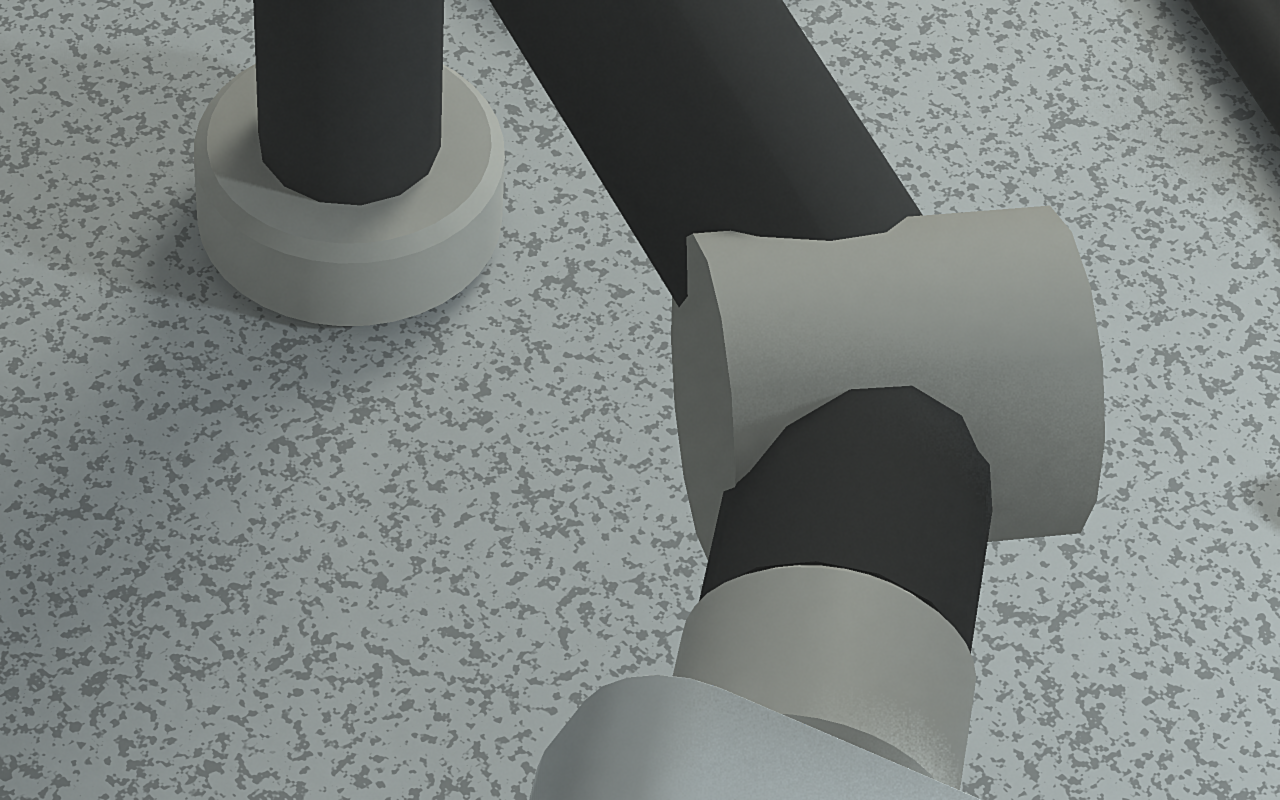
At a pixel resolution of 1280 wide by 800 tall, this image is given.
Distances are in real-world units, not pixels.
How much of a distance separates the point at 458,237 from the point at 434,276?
0.014 meters

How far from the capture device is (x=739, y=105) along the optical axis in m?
0.671

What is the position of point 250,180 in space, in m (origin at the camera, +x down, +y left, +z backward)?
(-0.063, 0.112, -0.946)

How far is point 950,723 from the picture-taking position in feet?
1.980

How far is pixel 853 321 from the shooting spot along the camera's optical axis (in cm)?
64.5

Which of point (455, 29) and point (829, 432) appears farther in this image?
point (455, 29)

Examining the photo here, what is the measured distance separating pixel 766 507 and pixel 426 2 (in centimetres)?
31.1

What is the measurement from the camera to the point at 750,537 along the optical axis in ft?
2.051

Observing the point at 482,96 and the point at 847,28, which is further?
the point at 847,28

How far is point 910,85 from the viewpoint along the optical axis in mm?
1038

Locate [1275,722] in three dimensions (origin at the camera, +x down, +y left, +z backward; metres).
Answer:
(0.087, -0.172, -0.888)

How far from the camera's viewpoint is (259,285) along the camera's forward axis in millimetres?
950

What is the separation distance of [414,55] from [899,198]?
267 millimetres

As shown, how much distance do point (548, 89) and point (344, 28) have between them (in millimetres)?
198

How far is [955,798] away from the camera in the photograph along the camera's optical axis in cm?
58.6

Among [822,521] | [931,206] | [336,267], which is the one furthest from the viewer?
[931,206]

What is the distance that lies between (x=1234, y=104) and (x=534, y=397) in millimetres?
257

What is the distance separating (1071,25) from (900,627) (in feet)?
1.620

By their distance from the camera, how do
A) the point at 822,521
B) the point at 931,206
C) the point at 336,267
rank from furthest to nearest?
the point at 931,206 → the point at 336,267 → the point at 822,521

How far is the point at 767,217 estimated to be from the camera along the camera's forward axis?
664 millimetres

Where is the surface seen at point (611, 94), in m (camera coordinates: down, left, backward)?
(-0.063, 0.006, -0.682)

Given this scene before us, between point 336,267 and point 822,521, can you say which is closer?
point 822,521

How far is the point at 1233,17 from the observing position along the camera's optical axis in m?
1.037
